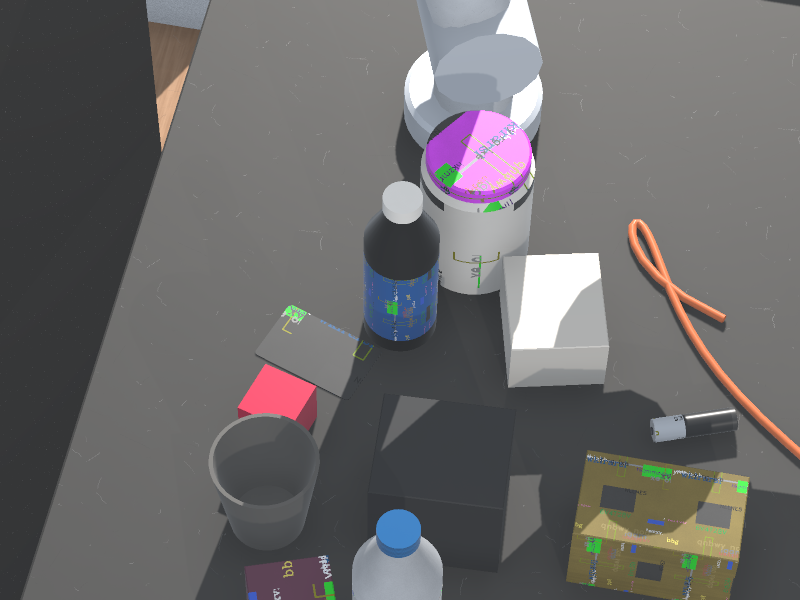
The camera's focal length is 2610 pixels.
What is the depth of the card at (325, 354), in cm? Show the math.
Actual size: about 8.5 cm
Edge pixels: (272, 328), (365, 375)
Size in the image = sqrt((365 - 272)^2 + (375 - 328)^2) = 104 px
Distance from the camera = focal length * actual size / size in the image = 2610 * 8.5 / 104 = 213.3 cm
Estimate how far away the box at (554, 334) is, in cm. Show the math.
Actual size: about 10.1 cm
Edge pixels: (551, 255), (556, 385)
Size in the image = sqrt((556 - 551)^2 + (385 - 255)^2) = 130 px
Distance from the camera = focal length * actual size / size in the image = 2610 * 10.1 / 130 = 202.8 cm
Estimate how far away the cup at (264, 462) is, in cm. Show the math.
Actual size: about 10.2 cm
Edge pixels: (246, 416), (295, 538)
Size in the image = sqrt((295 - 246)^2 + (538 - 416)^2) = 131 px
Distance from the camera = focal length * actual size / size in the image = 2610 * 10.2 / 131 = 203.2 cm
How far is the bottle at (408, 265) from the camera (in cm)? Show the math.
Actual size: about 5.6 cm
Edge pixels: (364, 265), (438, 266)
Size in the image = sqrt((438 - 364)^2 + (266 - 265)^2) = 74 px
Distance from the camera = focal length * actual size / size in the image = 2610 * 5.6 / 74 = 197.5 cm
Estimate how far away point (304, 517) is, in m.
1.932
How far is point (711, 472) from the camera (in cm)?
190.2
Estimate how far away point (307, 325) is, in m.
2.057
